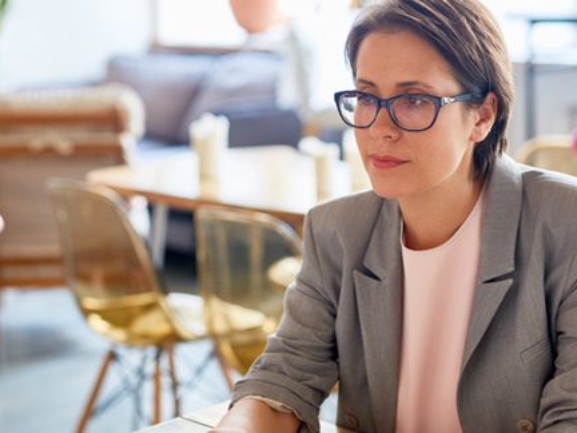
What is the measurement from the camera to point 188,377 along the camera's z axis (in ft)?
14.0

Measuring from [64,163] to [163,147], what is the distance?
255cm

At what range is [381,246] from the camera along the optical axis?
182 centimetres

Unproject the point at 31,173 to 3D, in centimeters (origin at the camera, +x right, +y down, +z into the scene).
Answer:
(-94, -16, 456)

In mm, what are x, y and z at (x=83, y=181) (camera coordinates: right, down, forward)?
(-745, -129, 4519)

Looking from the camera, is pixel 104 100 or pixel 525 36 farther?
pixel 525 36

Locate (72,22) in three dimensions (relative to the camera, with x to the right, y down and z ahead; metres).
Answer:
(-1.38, -1.25, 7.98)

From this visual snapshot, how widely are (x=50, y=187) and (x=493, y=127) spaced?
6.54 feet

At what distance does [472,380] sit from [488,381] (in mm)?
23

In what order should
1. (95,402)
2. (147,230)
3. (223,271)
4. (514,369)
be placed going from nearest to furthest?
(514,369) < (223,271) < (95,402) < (147,230)

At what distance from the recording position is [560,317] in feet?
5.49

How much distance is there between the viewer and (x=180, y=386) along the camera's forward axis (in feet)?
13.5

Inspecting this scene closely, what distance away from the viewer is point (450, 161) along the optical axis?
1.73 metres

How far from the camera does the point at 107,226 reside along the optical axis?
342cm

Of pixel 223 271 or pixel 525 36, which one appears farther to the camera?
pixel 525 36

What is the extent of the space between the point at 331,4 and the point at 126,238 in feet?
12.8

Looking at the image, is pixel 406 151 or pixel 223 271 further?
pixel 223 271

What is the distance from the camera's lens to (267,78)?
680cm

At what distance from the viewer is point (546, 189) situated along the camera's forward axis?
174cm

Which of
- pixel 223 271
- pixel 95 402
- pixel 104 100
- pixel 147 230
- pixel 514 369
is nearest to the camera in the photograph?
pixel 514 369

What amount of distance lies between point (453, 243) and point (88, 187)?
6.05 feet

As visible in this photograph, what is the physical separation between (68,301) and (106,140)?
124cm

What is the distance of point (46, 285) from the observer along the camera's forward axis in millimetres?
4687
